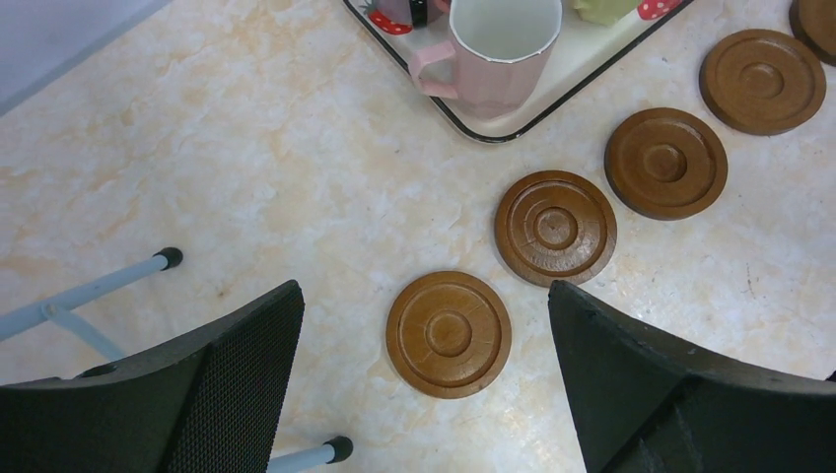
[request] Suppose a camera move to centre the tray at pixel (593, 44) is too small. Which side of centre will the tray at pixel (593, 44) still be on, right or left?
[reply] right
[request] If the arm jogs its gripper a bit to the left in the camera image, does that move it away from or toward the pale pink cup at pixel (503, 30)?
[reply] away from
